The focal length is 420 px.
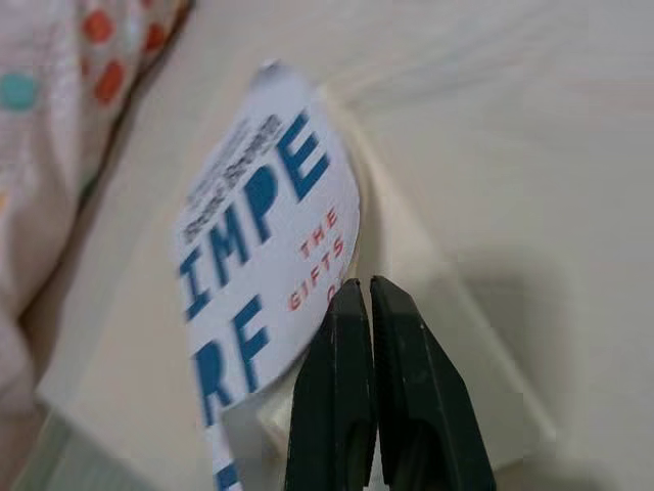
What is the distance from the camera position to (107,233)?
323mm

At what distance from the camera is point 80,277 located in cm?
32.1

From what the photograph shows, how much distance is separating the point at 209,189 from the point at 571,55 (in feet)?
0.639

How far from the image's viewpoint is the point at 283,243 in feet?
0.615

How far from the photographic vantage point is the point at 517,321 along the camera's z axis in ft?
0.489

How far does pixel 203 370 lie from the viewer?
20.8 cm

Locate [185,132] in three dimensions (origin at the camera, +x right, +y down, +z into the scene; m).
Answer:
(-0.110, -0.085, 0.316)

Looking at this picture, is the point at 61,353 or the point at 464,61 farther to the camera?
the point at 61,353

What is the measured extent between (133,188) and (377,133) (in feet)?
0.698

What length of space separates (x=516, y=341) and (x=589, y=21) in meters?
0.141

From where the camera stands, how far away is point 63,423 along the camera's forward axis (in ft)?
0.927

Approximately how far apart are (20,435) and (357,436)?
335 mm

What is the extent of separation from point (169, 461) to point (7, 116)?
25.9cm

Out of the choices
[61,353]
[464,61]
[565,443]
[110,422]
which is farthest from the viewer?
[61,353]

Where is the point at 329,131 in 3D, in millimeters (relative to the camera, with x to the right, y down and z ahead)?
(1, -49, 179)

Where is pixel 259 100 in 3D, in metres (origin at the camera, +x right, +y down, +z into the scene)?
(-0.036, -0.074, 0.214)

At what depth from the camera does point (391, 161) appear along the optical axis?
0.205 meters

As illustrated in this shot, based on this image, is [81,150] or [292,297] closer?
[292,297]

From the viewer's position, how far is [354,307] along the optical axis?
89mm

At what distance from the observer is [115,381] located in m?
0.261

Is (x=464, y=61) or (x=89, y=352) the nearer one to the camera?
(x=464, y=61)

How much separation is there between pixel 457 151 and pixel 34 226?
289 millimetres

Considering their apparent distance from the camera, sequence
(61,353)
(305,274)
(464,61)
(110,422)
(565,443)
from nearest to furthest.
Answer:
1. (565,443)
2. (305,274)
3. (464,61)
4. (110,422)
5. (61,353)
